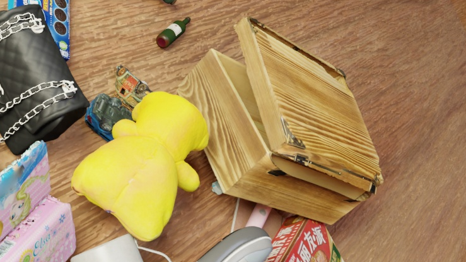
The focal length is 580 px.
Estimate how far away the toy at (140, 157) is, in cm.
71.6
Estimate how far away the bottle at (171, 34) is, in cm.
97.6
